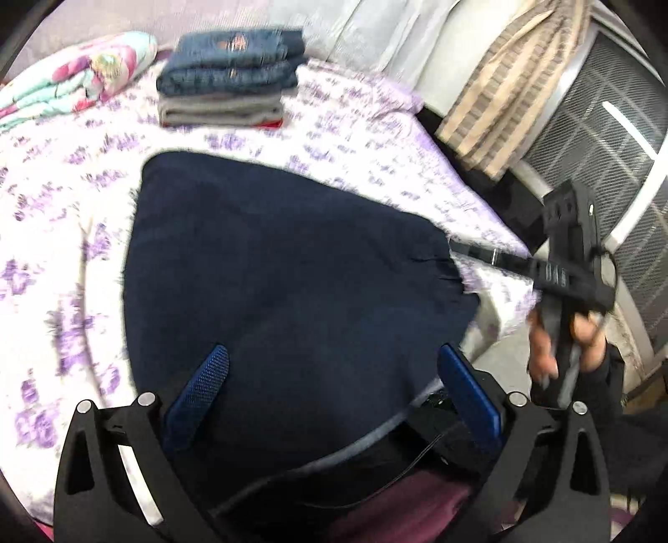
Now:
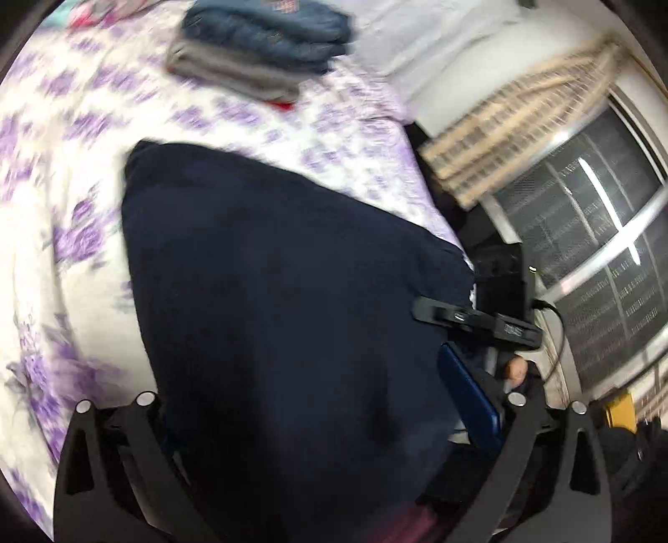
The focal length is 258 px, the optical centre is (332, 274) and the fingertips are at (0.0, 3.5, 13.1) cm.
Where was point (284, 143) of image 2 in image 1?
[273, 153]
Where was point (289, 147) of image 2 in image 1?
[279, 155]
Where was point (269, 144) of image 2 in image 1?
[257, 156]
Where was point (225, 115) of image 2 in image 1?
[217, 146]
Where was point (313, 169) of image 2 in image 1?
[302, 168]
